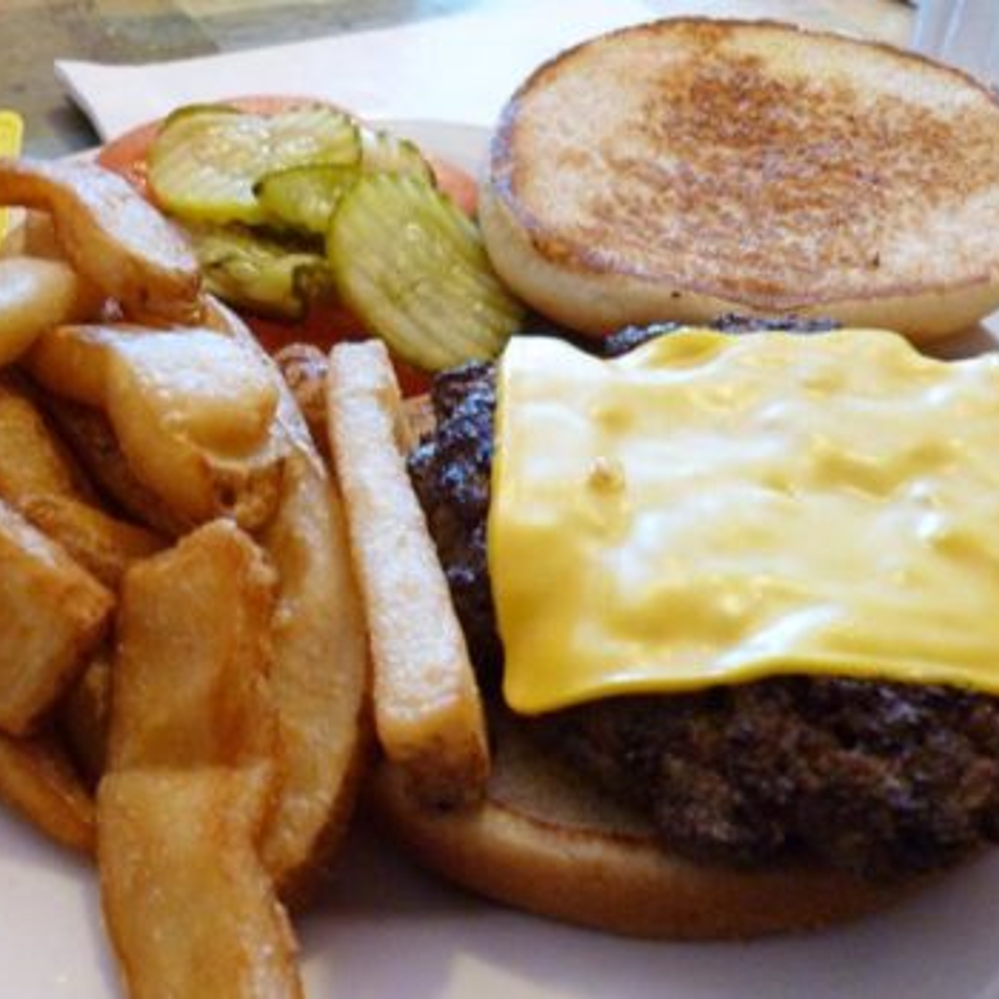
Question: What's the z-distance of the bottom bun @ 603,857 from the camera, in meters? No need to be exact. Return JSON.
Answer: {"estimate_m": 0.31}

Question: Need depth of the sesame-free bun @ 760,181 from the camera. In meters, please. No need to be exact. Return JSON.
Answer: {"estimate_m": 0.43}

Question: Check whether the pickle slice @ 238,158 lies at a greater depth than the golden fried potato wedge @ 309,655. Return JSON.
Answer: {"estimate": true}

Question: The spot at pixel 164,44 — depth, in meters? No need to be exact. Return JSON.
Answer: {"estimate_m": 0.59}

